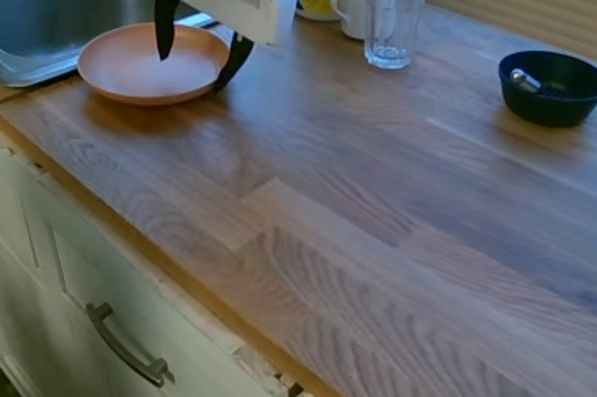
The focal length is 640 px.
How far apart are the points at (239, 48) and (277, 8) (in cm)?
8.3
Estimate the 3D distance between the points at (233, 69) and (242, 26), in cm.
6.5
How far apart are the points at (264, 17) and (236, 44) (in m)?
0.060
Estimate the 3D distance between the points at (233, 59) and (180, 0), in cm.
9.7
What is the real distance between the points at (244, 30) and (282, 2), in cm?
6.3
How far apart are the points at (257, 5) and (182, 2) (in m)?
0.122
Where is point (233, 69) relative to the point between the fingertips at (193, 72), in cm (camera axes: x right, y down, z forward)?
5.1, -0.1, -4.4
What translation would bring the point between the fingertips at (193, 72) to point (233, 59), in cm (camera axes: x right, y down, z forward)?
5.2, -1.2, -5.4
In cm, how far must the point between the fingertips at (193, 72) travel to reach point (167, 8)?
8.6
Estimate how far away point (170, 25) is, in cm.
76.8
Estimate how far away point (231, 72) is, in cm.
75.3
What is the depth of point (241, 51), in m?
0.728
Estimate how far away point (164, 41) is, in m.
0.781
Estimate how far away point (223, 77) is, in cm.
75.8
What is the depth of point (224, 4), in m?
0.702
